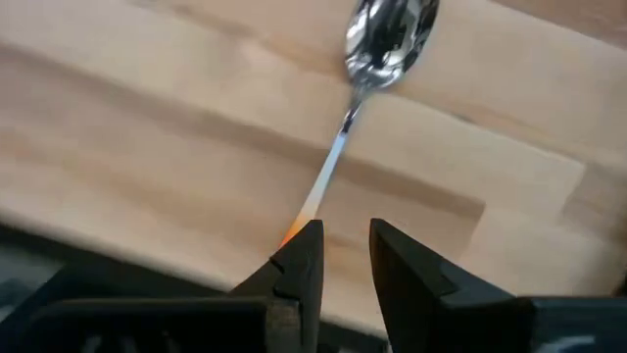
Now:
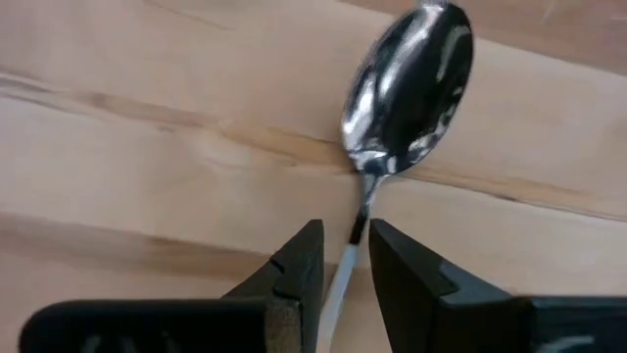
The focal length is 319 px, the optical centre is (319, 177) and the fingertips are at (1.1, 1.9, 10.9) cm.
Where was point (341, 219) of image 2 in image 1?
[335, 117]
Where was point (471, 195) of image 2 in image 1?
[439, 114]
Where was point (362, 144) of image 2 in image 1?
[356, 58]
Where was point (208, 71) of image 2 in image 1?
out of view
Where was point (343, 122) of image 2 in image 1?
[346, 35]
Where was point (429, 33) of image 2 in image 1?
out of view
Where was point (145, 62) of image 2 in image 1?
out of view
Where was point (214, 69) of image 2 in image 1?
out of view
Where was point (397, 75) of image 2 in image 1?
[384, 0]
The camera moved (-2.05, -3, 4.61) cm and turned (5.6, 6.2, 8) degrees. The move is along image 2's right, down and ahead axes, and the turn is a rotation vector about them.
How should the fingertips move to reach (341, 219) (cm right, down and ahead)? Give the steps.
Match in image 1: (335, 117)
Lens distortion: small
Without the rotation = (335, 117) rotated by (-5.6, -6.2, -8) degrees = (294, 149)
Shift in y = 149 - 219 = -70 px
Pixels from centre = 149 - 177 = -28 px
Depth = (focal length × move down - pixels from centre × move ahead) / shift = (319 × (-3) - (-28) × 4.61) / (-70) = (-957 - (-129.08)) / (-70) = -827.92 / (-70) = 11.8 cm
Right of the camera = (x - centre x) × depth / focal length = (341 - 319) × 11.8 / 319 = 0.8 cm
Down from the camera = (y - centre y) × depth / focal length = (219 - 177) × 11.8 / 319 = 1.6 cm
From the fingertips = (right, down, depth) - fingertips = (0.8, 1.6, 11.8) - (1.1, 1.9, 10.9) = (-0.3, -0.3, 0.9) cm
Would the fingertips close on that exact spot? maybe
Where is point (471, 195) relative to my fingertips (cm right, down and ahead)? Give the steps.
Match in image 1: (439, 114)
Lens distortion: small
Without the rotation = (439, 114) rotated by (-5.6, -6.2, -8) degrees = (392, 134)
Shift in x = 392 - 471 = -79 px
Pixels from centre = 392 - 319 = 73 px
Depth = (focal length × move right - pixels from centre × move ahead) / shift = (319 × (-2.05) - 73 × 4.61) / (-79) = (-653.95 - 336.53) / (-79) = -990.48 / (-79) = 12.5 cm
Right of the camera = (x - centre x) × depth / focal length = (471 - 319) × 12.5 / 319 = 6.0 cm
Down from the camera = (y - centre y) × depth / focal length = (195 - 177) × 12.5 / 319 = 0.7 cm
From the fingertips = (right, down, depth) - fingertips = (6.0, 0.7, 12.5) - (1.1, 1.9, 10.9) = (4.9, -1.2, 1.6) cm
Would the fingertips close on that exact spot? no
